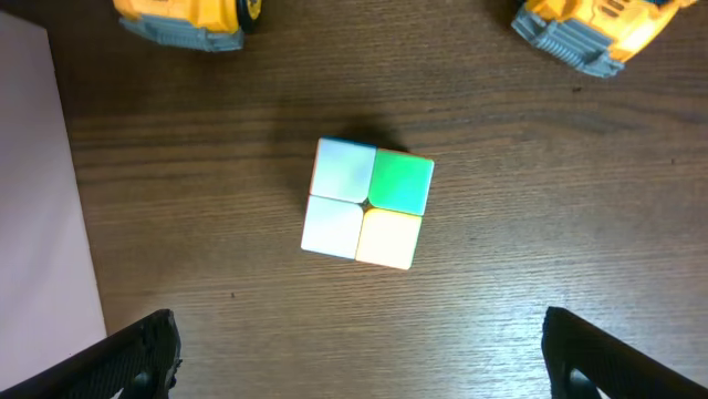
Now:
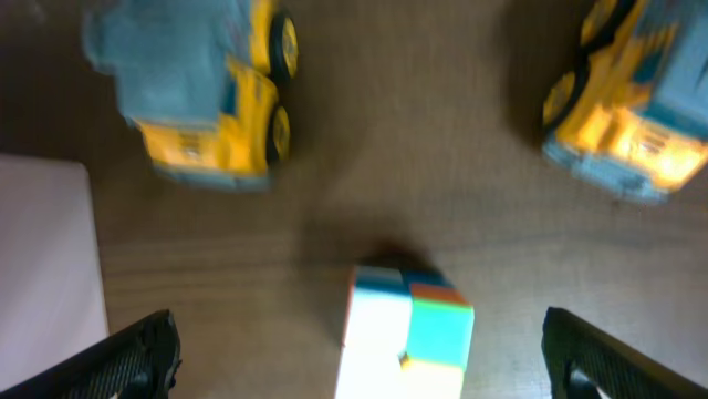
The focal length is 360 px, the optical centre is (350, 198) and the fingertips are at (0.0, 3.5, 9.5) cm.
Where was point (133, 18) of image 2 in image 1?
out of view
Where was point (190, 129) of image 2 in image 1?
out of view
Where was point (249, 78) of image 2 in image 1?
out of view
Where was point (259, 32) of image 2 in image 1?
out of view
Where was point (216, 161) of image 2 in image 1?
[185, 12]
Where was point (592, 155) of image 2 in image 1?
[556, 24]
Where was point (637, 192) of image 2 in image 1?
[596, 68]
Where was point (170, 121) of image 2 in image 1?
out of view
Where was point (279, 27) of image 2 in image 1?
out of view
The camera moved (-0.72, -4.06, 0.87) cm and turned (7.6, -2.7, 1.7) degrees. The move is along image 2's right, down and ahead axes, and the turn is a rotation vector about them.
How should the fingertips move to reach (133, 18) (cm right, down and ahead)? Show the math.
Match in image 1: out of view, so can't triangulate
Estimated depth ≈ 12.7 cm
Right of the camera ≈ -7.8 cm
Down from the camera ≈ -6.4 cm
From the fingertips = (right, down, depth) - fingertips = (-7.8, -6.4, 12.7) - (0.0, 3.5, 9.5) = (-7.8, -9.9, 3.2) cm
Would the fingertips close on that exact spot? no
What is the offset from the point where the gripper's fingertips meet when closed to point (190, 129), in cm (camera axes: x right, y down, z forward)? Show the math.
Match in image 1: out of view, so can't triangulate
Estimated depth ≈ 15.0 cm
Right of the camera = (x - centre x) * depth / focal length = (190 - 350) * 15.0 / 360 = -6.7 cm
Down from the camera = (y - centre y) * depth / focal length = (129 - 198) * 15.0 / 360 = -2.9 cm
From the fingertips = (right, down, depth) - fingertips = (-6.7, -2.9, 15.0) - (0.0, 3.5, 9.5) = (-6.7, -6.4, 5.5) cm
Would the fingertips close on that exact spot? no
